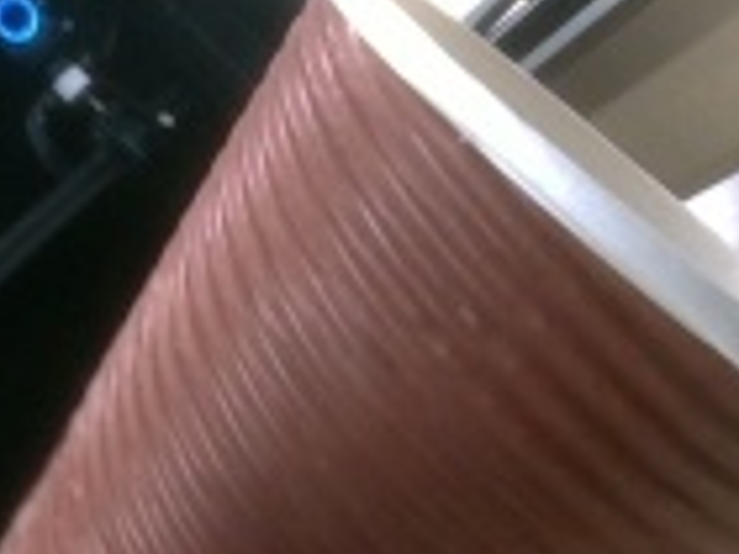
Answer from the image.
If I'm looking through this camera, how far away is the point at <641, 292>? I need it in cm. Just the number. 9.2
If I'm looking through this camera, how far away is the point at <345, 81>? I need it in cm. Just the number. 10.3
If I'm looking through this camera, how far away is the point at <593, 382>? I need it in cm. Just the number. 9.5
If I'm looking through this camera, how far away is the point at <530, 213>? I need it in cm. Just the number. 9.3
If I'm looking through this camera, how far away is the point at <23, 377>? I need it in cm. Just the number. 122.3
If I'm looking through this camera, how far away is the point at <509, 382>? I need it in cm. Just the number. 9.6
